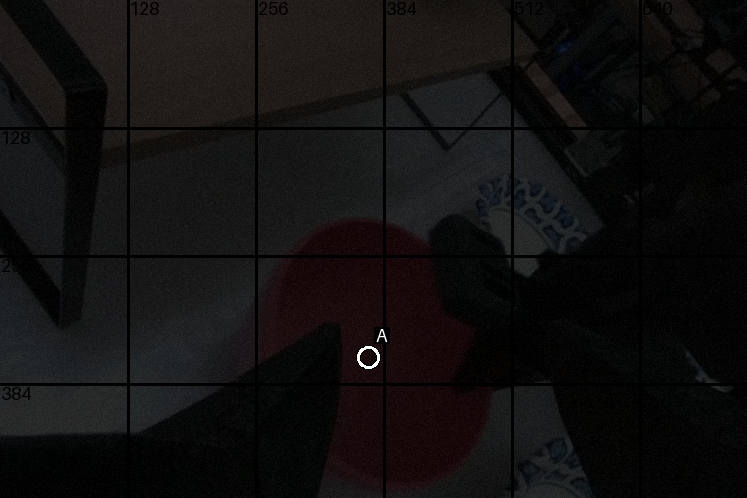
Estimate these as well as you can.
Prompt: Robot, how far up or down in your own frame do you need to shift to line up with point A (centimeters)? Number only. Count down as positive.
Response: 10.9

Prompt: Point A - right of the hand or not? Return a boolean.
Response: False

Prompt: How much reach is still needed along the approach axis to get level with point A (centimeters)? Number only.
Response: 17.2

